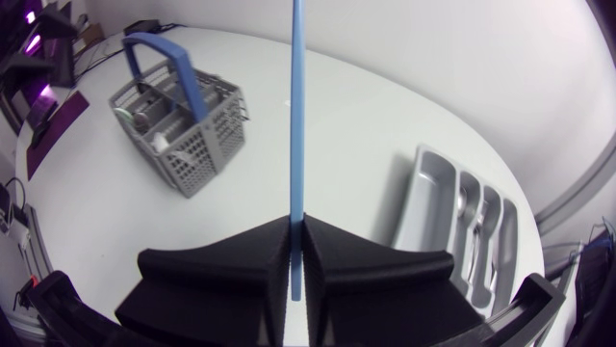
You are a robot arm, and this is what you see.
I want to know how far the spot at column 417, row 80 is from the camera. (Unit: cm) Roughly is fine.

53

Which is the far one, the spot at column 265, row 217 or the spot at column 323, row 83?

spot at column 323, row 83

Which is the more distant of the spot at column 202, row 113 and the spot at column 282, row 91?

spot at column 282, row 91

Which of the two, the spot at column 192, row 141 or the spot at column 383, row 124, is further from the camera?

spot at column 383, row 124

Now find how far the spot at column 417, row 80 is from the spot at column 383, row 124. (Unit: cm) Roughly is fine.

24

